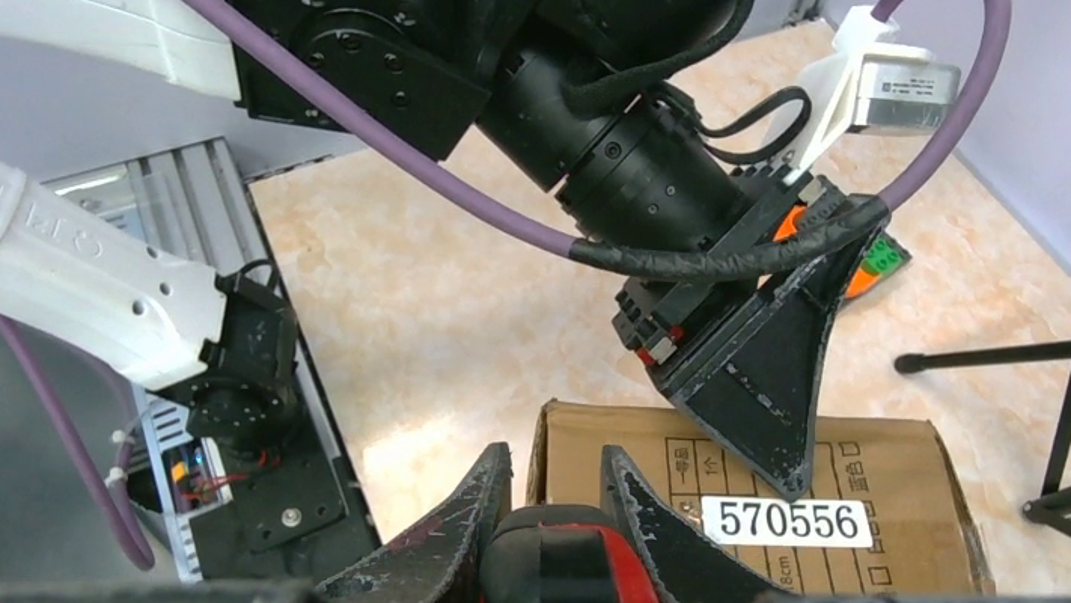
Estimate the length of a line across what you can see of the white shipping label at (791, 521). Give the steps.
Physical size ~ 7.0 cm
Endpoints: (702, 519), (867, 524)
Size in pixels = sqrt((867 - 702)**2 + (524 - 519)**2) = 165 px
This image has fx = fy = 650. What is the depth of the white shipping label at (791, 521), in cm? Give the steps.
Distance = focal length * physical size / size in pixels = 650 * 7.0 / 165 = 27.6 cm
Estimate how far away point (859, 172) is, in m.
0.695
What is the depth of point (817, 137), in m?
0.238
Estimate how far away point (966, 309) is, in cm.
62.5
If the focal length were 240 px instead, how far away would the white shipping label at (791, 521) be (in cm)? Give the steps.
Distance = focal length * physical size / size in pixels = 240 * 7.0 / 165 = 10.2 cm
